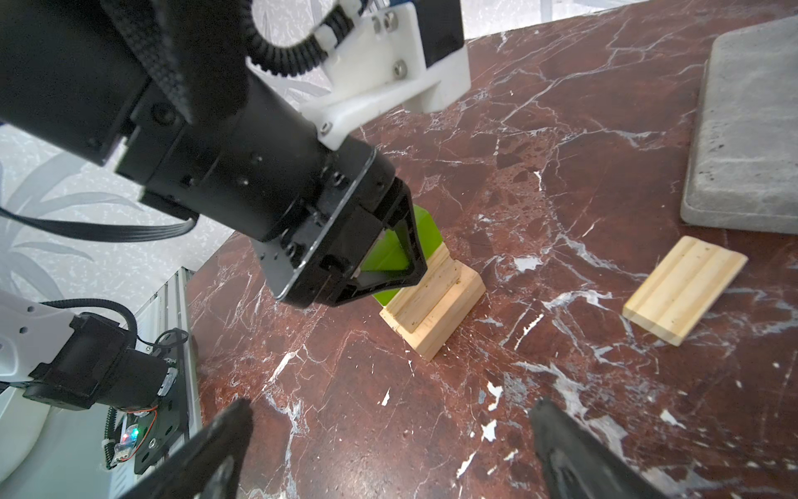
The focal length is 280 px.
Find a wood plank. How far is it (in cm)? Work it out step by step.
Pixel: (666, 307)
Endpoints: (647, 330), (717, 245)
Apparent size = sqrt((717 - 647)**2 + (330 - 245)**2) = 110 px
True size ~ 6.3 cm
Distance from the camera = focal length * true size / apparent size = 280 * 6.3 / 110 = 16.0 cm
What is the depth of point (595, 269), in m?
0.208
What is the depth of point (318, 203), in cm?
11.5
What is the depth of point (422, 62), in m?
0.122
